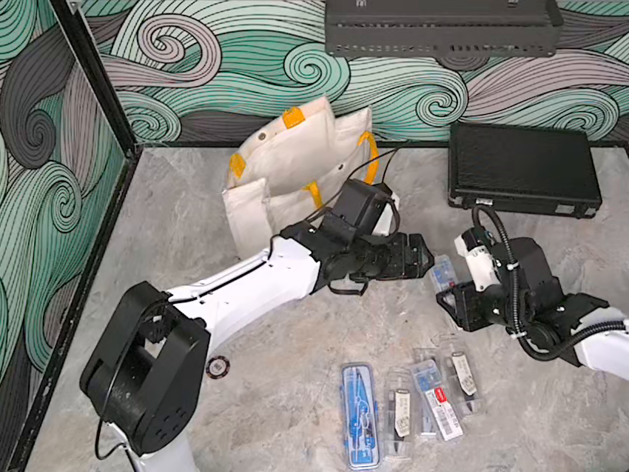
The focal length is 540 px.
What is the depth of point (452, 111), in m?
1.225
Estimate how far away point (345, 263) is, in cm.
66.9
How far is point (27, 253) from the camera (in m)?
0.909
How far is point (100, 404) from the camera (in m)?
0.481
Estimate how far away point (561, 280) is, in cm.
101.4
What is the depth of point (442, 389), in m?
0.844
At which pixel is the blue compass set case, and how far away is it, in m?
(360, 400), 0.852 m
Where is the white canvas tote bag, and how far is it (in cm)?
(297, 165), 107.0 cm
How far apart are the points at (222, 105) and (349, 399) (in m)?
0.703
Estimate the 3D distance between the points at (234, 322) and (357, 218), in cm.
22.4
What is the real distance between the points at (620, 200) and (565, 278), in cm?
24.7
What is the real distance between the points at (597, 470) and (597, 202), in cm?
48.1
